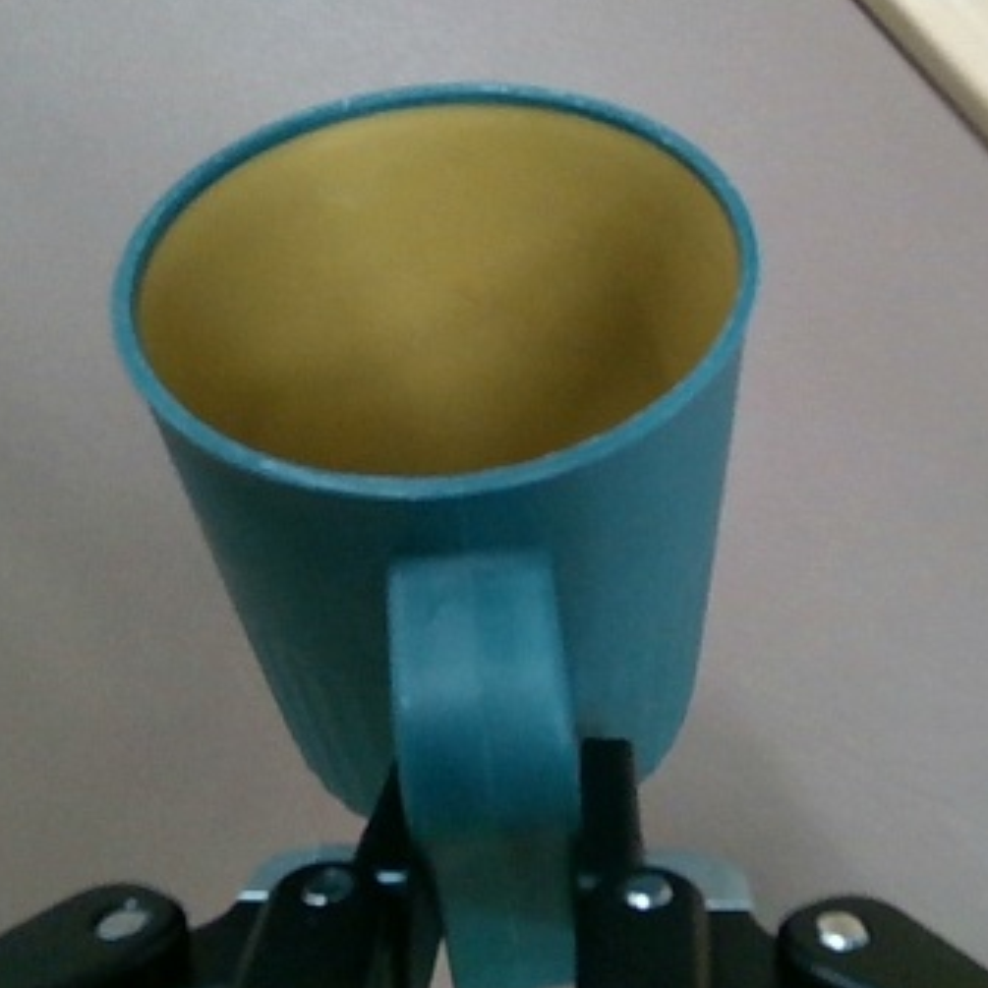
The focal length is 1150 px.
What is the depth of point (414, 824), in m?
0.12
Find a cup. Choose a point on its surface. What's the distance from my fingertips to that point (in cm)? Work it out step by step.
Where the fingertips would meet: pixel (515, 848), depth ≈ 16.4 cm
Cup: pixel (432, 322), depth ≈ 18.7 cm
Ahead = object depth − fingertip depth = 18.7 − 16.4 = 2.3 cm
Right of the fingertips ≈ -1.5 cm
Down from the fingertips ≈ -7.8 cm
Total distance = √(ahead² + right² + down²) = √(2.3² + (-1.5)² + (-7.8)²) = 8.3 cm
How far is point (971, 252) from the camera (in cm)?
35.5
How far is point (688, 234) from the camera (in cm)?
16.0
